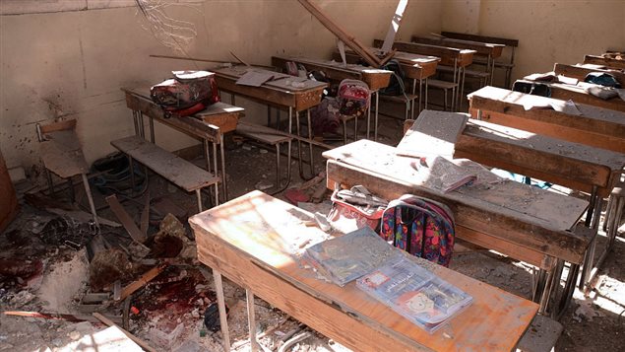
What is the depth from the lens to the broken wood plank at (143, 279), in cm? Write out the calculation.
Edges: (114, 299), (167, 262)
Actual size parallel to the image plane ~ 45.3 cm
Apparent size = sqrt((167 - 114)**2 + (299 - 262)**2) = 65 px
Focal length ~ 510 px
Depth = focal length * actual size / apparent size = 510 * 45.3 / 65 = 355.4 cm
